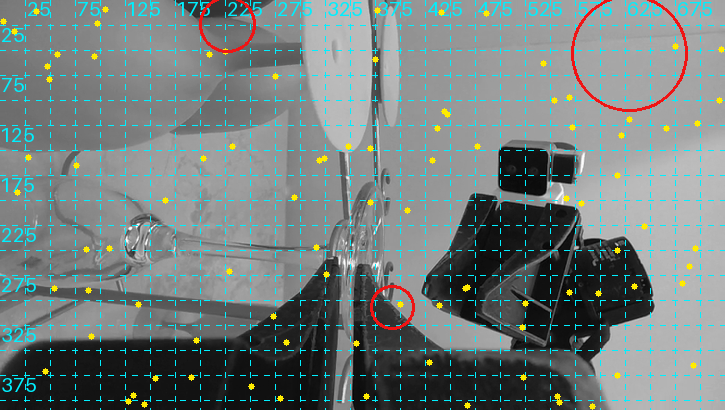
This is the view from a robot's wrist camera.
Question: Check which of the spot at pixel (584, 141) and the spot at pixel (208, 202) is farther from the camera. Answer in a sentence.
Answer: Between the spot at pixel (208, 202) and the spot at pixel (584, 141), the one that lies farther from the camera is the spot at pixel (584, 141).

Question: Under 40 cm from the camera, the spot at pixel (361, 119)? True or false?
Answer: true

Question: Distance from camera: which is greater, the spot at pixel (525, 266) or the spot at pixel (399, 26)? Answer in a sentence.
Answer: Comparing how far the spot at pixel (525, 266) and the spot at pixel (399, 26) are from the camera, the farther is the spot at pixel (399, 26).

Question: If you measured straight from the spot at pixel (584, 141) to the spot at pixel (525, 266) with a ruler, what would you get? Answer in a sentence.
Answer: distance from the spot at pixel (584, 141) to the spot at pixel (525, 266) is roughly 64.7 cm

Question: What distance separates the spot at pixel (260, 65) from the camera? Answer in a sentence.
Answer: Along the camera's viewing axis, the spot at pixel (260, 65) is 15.3 cm out.

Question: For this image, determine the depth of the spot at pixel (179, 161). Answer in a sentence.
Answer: Relative to the camera, the spot at pixel (179, 161) sits at a depth of 51.5 cm.

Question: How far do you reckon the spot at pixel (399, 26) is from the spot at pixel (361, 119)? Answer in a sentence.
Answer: distance from the spot at pixel (399, 26) to the spot at pixel (361, 119) is roughly 64.2 cm

